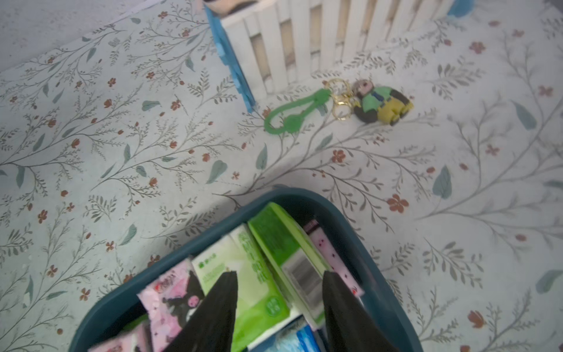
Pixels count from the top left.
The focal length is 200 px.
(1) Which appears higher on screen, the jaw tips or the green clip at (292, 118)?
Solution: the green clip at (292, 118)
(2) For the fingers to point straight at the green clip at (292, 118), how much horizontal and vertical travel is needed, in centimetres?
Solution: right: 1.5 cm, up: 3.4 cm
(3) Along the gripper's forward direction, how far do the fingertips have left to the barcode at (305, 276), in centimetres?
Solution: 2.2 cm
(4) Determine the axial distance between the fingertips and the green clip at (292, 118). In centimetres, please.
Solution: 18.8 cm
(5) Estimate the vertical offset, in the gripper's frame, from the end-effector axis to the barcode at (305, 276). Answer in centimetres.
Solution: down: 2.4 cm
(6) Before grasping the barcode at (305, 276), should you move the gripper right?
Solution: yes
